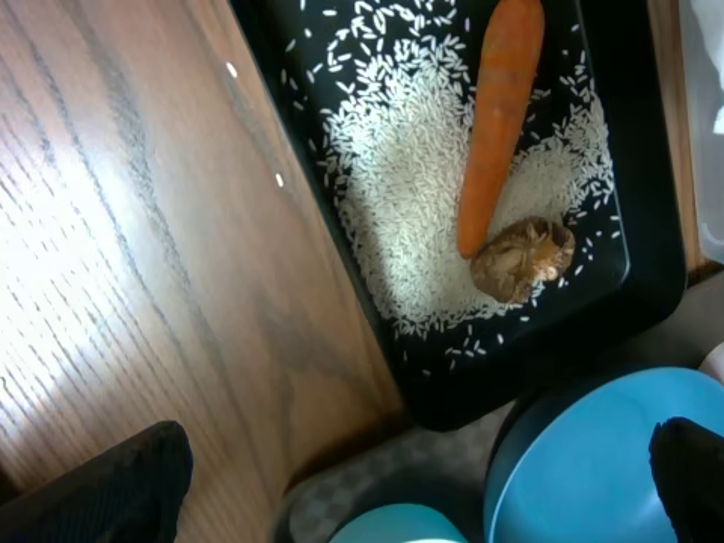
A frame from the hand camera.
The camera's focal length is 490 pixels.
Along the approach axis only, how far from the fingertips to the light blue bowl at <572, 492>? Give it in millimeters. Tell me briefly. Answer: Roughly 191 mm.
Fingertips: closer than 87 mm to the carrot at <515, 30>? (Y/N) Answer: N
Please state the horizontal and vertical adjustment that aligns the gripper's axis with the light blue bowl at <572, 492>. Give it in millimeters. Reply in plain English. Answer: 114 mm to the right and 243 mm down in the gripper's frame.
